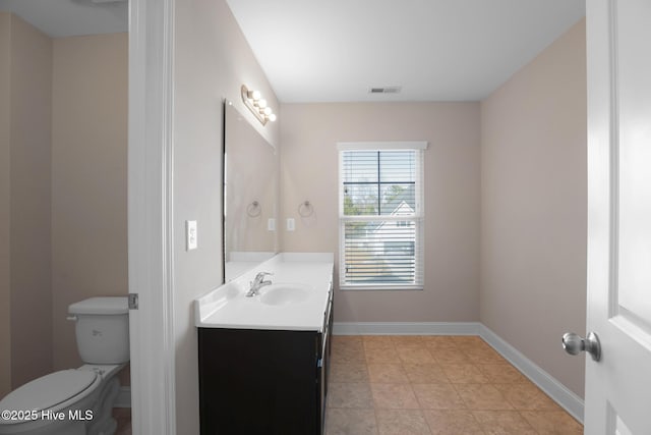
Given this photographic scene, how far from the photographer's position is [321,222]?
3256 millimetres

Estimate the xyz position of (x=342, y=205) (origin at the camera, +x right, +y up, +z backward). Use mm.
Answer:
(185, 134, -3291)

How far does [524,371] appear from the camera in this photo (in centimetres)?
250

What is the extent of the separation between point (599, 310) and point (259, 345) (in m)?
1.20

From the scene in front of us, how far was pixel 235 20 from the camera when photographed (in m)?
1.89

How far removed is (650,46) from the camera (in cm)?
51

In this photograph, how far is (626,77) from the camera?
589 mm

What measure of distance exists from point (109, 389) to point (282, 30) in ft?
8.35

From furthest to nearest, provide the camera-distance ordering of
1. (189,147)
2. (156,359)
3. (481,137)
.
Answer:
(481,137) → (189,147) → (156,359)

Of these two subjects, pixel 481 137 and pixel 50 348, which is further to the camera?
pixel 481 137

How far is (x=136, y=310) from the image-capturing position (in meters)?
1.10

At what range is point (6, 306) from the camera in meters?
1.81

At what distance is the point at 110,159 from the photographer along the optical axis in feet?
6.63

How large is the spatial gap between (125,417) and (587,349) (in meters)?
2.48

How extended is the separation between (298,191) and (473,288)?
2180mm

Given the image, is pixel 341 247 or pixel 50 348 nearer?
pixel 50 348

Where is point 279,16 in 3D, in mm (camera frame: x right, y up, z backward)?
(-289, 1250, -1866)

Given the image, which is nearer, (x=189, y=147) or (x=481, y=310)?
(x=189, y=147)

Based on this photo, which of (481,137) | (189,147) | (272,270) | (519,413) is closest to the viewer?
(189,147)

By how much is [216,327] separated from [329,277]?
3.83 feet

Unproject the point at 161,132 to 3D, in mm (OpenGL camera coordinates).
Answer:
(-603, 310, -1098)

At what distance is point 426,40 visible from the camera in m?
2.12

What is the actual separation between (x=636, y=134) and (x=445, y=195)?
2780 mm
